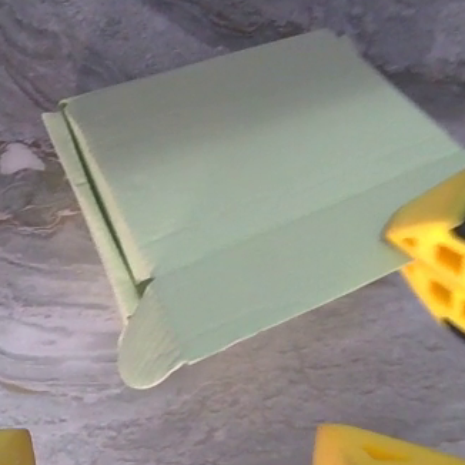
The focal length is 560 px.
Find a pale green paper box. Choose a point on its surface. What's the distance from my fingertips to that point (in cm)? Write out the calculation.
Where the fingertips would meet: pixel (171, 458), depth: about 9.3 cm
Pale green paper box: pixel (240, 179), depth: about 22.5 cm
Forward = object depth - fingertip depth = 22.5 - 9.3 = 13.2 cm
Right of the fingertips: about 2.9 cm
Down from the fingertips: about -6.3 cm
Total distance = sqrt(forward^2 + right^2 + down^2) = sqrt(13.2^2 + 2.9^2 + (-6.3)^2) = 14.9 cm
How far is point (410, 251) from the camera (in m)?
0.190
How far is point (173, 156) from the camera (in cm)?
23.4
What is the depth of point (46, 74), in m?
0.306
